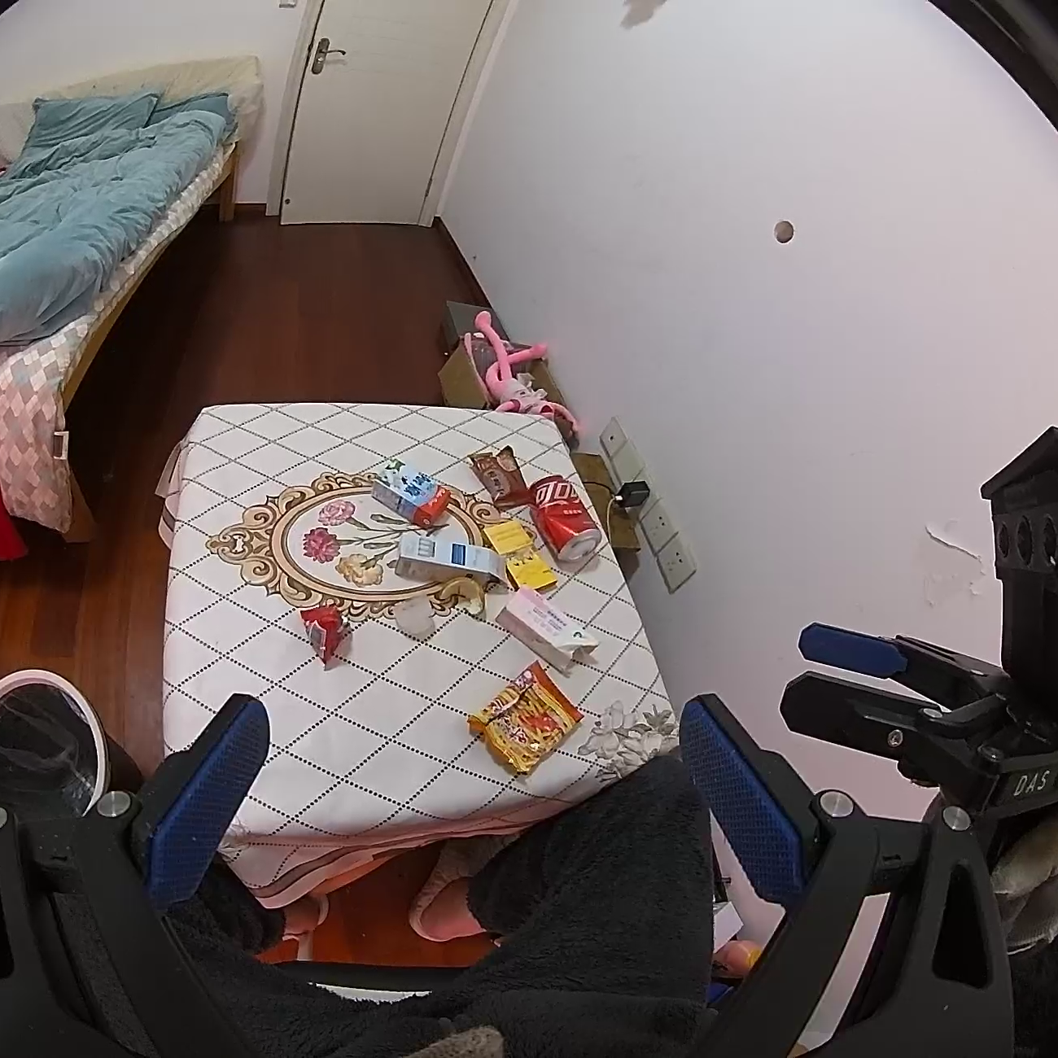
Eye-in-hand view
1. Is it wrong to say that the pink toy at (503, 376) sits right of the small red wrapper at (326, 631) from the camera's point of view?
no
2. If the true camera distance of the red soda can at (564, 515) were mistakenly recorded as the distance of the pink toy at (503, 376), would the recorded value for the pink toy at (503, 376) be too low or too high?
too low
3. In Hebrew reading order, which of the small red wrapper at (326, 631) or the red soda can at (564, 515) would be read first?
the red soda can
4. Is the sign of range_to(the pink toy at (503, 376)) minus range_to(the small red wrapper at (326, 631)) positive or negative?
positive
